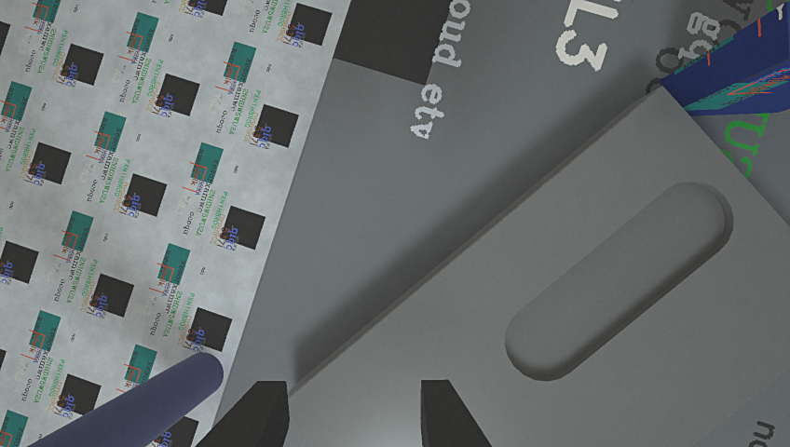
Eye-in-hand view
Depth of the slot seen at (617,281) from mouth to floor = 0.005 m
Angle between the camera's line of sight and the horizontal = 87 degrees
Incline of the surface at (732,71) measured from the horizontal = 90 degrees
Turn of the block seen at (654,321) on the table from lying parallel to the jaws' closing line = 40 degrees
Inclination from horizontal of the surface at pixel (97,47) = 0 degrees
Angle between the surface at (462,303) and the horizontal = 0 degrees
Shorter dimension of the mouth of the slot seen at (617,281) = 0.034 m
